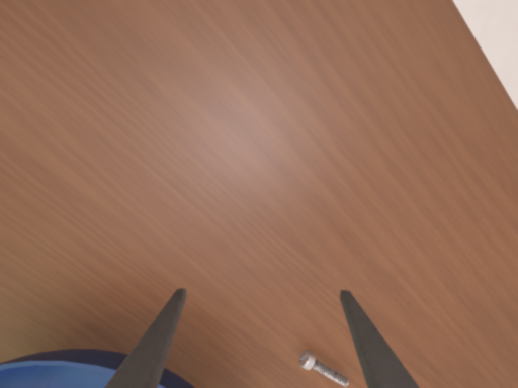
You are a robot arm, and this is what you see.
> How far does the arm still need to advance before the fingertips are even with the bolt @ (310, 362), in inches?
around 0.2 inches
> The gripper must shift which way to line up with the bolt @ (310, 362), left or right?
right
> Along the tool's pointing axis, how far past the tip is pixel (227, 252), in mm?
around 15 millimeters
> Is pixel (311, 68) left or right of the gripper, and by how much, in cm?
1.8 centimeters right
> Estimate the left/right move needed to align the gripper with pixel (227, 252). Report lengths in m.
0.018 meters left
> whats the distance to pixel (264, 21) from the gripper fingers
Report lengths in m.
around 0.113 meters
